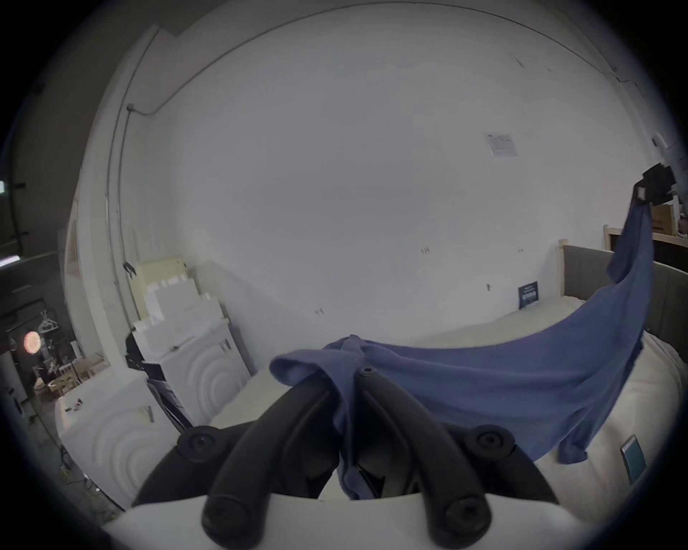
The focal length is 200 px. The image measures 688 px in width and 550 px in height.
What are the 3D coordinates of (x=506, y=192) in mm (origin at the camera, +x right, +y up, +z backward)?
(917, 473, -847)

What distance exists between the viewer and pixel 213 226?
3.850ft

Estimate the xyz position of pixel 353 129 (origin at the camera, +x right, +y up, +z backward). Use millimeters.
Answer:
(51, 803, -928)

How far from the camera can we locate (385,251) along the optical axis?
1031mm

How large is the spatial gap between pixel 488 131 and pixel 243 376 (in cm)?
214.2

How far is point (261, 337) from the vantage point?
1262mm

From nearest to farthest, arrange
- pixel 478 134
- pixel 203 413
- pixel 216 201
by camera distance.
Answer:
pixel 203 413
pixel 478 134
pixel 216 201

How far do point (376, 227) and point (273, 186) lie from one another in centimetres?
63.5

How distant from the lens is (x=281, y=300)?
118.2 cm

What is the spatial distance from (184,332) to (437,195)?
59.26 inches

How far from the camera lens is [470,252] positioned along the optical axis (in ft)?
3.129

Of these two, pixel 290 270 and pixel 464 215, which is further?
pixel 290 270

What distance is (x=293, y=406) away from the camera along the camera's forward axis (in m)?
0.064

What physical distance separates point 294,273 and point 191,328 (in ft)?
2.218

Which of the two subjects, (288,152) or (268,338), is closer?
(288,152)

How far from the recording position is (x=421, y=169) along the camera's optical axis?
916mm

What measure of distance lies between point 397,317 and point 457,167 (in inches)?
34.90

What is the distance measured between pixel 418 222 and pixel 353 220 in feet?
1.097

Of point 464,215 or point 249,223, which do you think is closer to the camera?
point 464,215

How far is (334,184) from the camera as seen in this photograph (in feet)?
3.304

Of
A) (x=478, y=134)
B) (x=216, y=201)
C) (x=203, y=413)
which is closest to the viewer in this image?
(x=203, y=413)

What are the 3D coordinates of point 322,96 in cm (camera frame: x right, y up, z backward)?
(-13.1, 107.8, -90.5)

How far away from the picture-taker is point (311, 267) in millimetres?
1112
